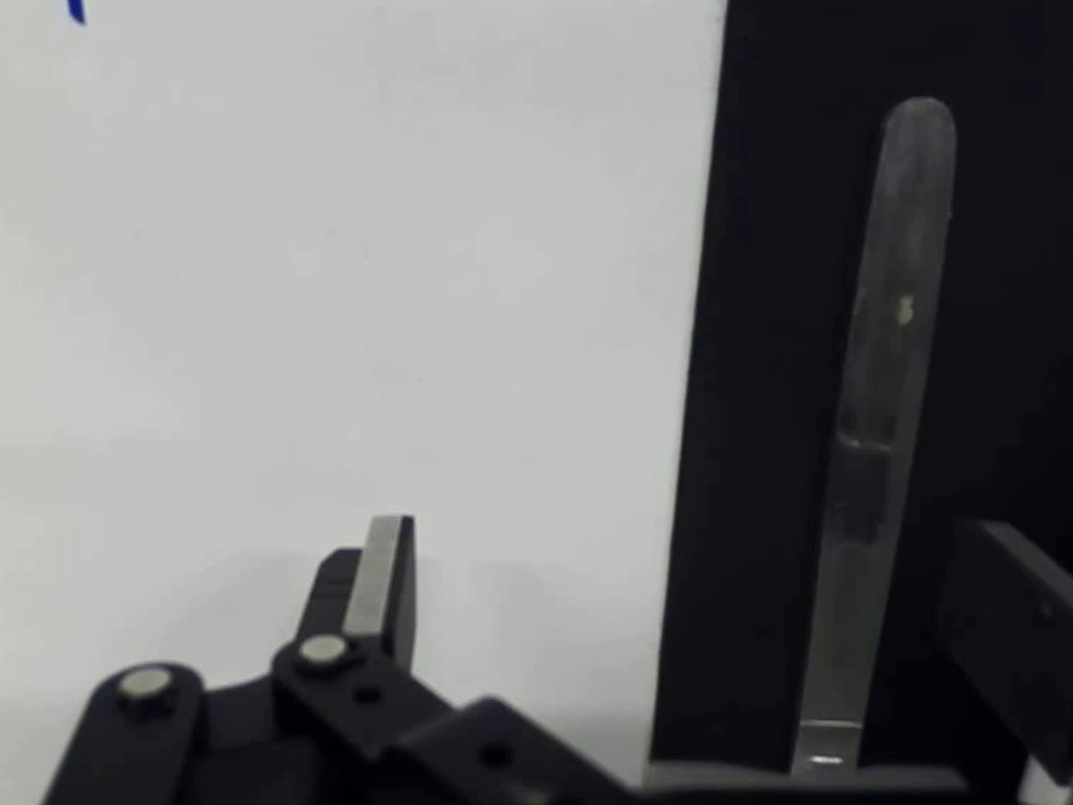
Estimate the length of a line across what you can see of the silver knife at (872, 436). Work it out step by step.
True size ≈ 1.5 cm
Endpoints: (833, 430), (916, 443)
Size in pixels = sqrt((916 - 833)^2 + (443 - 430)^2) = 84 px
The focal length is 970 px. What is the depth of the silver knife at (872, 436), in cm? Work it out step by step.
Depth = focal length * true size / size in pixels = 970 * 1.5 / 84 = 17.3 cm
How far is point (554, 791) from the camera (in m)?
0.085
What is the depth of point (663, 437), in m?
0.173
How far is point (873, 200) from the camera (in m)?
0.163
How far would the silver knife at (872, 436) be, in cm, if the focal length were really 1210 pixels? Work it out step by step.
Depth = focal length * true size / size in pixels = 1210 * 1.5 / 84 = 21.6 cm
